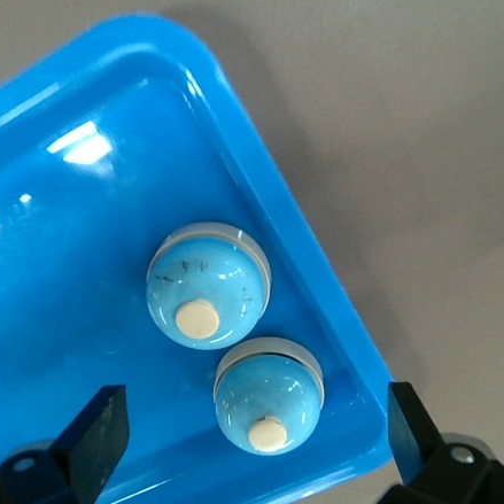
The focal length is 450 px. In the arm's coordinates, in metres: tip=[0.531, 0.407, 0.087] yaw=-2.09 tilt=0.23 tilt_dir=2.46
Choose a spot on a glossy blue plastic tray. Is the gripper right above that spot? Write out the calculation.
Glossy blue plastic tray: pixel (55, 185)
Spot straight below the gripper: (268, 303)
Error right in the image ≈ -0.108 m
Error up in the image ≈ 0.059 m
Image right, in the arm's axes = (cos(yaw), sin(yaw)) = (cos(-2.09), sin(-2.09)) = (-0.496, -0.868)
Image up, in the arm's axes = (-sin(yaw), cos(yaw)) = (0.868, -0.496)
Move = error right * image right + error up * image up = -0.108 * (-0.496, -0.868) + 0.059 * (0.868, -0.496) = (0.105, 0.064) m
Target = tip + move = (0.531, 0.407) + (0.105, 0.064) = (0.636, 0.471) m
Distance to move = sqrt(0.105^2 + 0.064^2) = 0.123 m
Lined up (within 0.02 m)? 0.123 >= 0.02, so no
